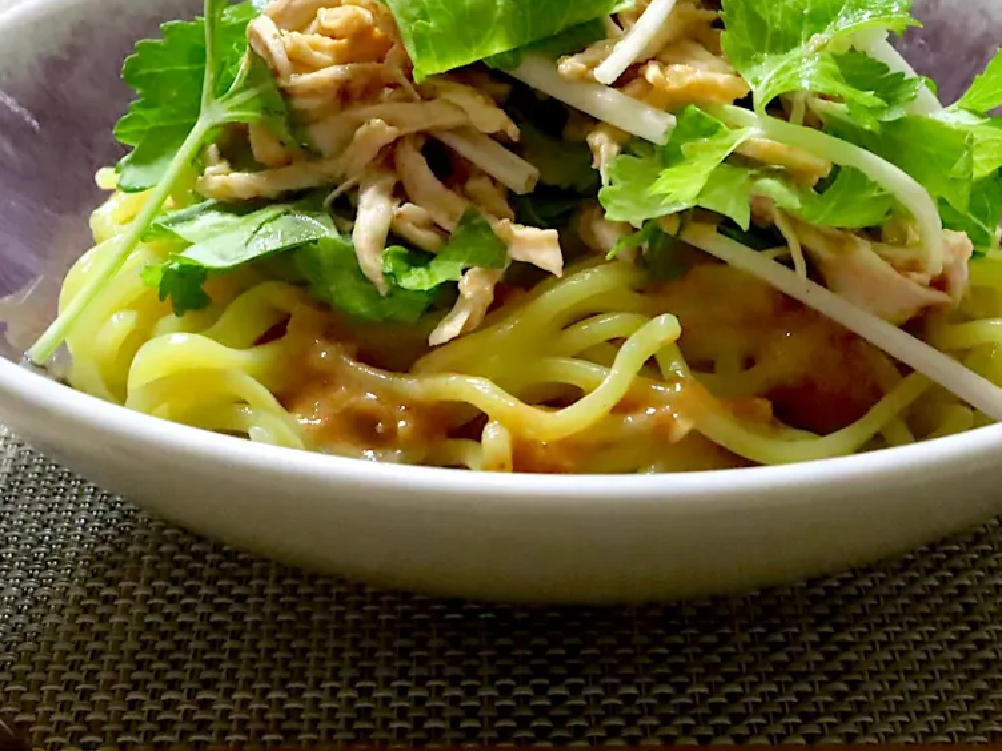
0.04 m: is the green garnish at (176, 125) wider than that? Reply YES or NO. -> NO
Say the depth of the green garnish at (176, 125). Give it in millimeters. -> 340 mm
